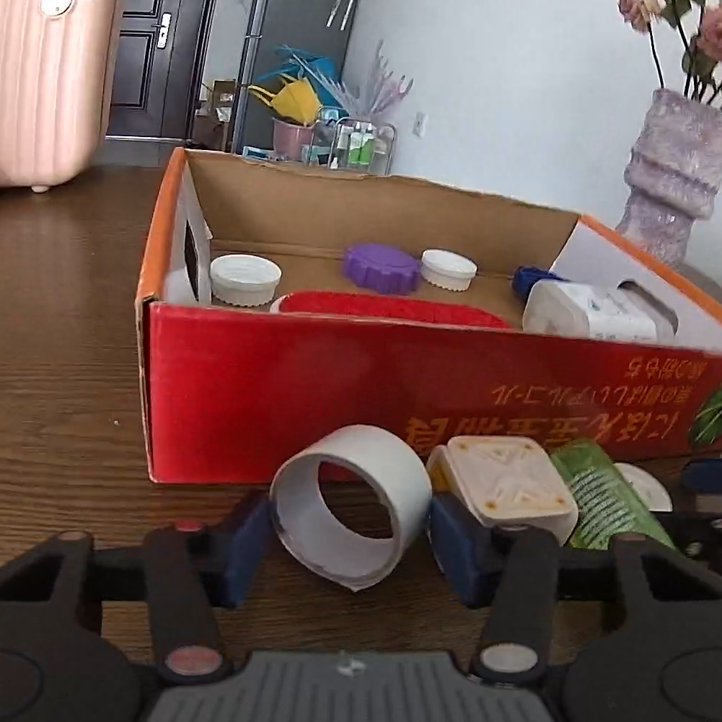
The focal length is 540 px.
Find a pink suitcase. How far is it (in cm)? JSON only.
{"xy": [2, 30], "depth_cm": 30.0}
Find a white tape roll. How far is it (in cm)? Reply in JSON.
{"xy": [339, 555], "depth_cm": 15.4}
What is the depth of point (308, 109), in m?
2.300
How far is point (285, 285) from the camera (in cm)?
32.4
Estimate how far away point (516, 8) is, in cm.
122.7
